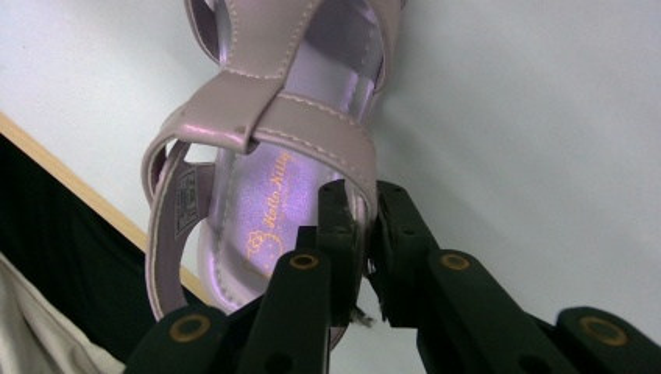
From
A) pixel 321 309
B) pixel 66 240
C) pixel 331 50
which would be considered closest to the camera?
pixel 321 309

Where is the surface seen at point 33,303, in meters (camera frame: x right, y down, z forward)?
(-0.191, 0.075, 0.217)

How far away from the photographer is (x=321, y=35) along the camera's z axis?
123mm

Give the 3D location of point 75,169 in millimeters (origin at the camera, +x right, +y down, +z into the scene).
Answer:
(-108, -7, 143)

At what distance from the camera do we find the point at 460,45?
12.7cm

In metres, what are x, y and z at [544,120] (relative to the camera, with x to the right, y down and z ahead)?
(0.083, -0.025, 0.129)

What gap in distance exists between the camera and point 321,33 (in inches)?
4.83

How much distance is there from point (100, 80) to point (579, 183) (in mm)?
195

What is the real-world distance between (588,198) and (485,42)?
7.3 cm

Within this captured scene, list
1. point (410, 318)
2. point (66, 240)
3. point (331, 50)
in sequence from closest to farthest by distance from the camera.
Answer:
point (410, 318) < point (331, 50) < point (66, 240)

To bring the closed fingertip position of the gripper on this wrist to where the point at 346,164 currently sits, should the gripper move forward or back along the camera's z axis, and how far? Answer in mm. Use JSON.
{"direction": "back", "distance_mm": 40}

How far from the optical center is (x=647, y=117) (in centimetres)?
12.7

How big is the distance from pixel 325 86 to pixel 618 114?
0.366 ft

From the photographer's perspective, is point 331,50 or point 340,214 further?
point 331,50

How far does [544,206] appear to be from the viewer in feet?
0.438

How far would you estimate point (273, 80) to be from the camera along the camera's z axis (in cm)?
7.3

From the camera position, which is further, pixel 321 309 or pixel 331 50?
pixel 331 50

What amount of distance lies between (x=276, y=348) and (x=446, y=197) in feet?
0.338

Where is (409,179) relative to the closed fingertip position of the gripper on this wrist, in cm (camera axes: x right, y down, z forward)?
(2.3, -0.9, 2.3)

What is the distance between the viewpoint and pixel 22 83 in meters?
0.139

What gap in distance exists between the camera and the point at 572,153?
130 millimetres

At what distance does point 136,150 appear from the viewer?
140mm

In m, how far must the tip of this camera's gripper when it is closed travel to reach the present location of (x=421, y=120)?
0.046

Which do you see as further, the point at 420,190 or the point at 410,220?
the point at 420,190

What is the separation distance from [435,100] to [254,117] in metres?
0.087

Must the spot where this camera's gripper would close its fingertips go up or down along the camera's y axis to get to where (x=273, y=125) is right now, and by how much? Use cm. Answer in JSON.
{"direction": "up", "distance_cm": 1.9}

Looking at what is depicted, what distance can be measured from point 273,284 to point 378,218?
0.035 meters
